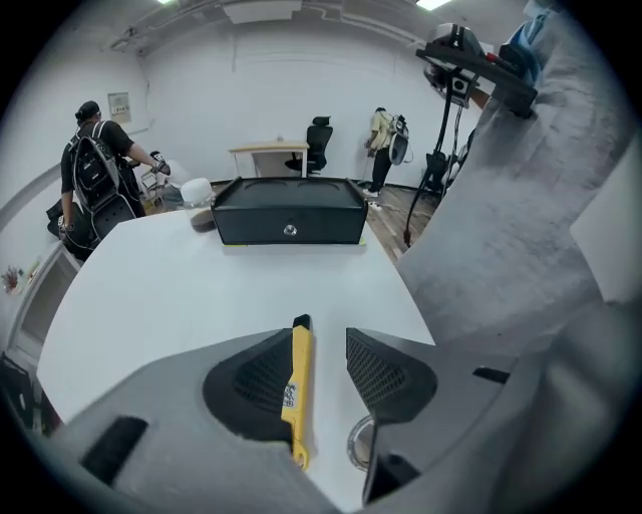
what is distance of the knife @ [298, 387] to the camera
11.3 centimeters
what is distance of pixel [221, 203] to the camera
20.3 centimeters
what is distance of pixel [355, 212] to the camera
22.3 centimeters
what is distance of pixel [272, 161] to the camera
232.3 centimeters
